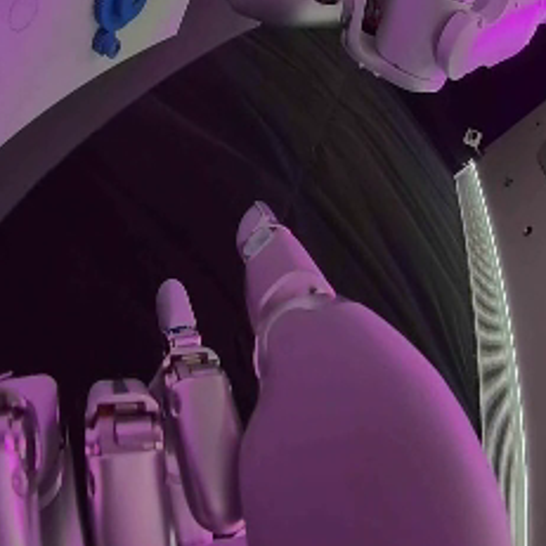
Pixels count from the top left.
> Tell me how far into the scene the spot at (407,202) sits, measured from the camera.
1.72 meters
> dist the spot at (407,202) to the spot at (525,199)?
1.13 meters
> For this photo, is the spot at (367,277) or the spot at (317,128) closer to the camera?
The spot at (367,277)
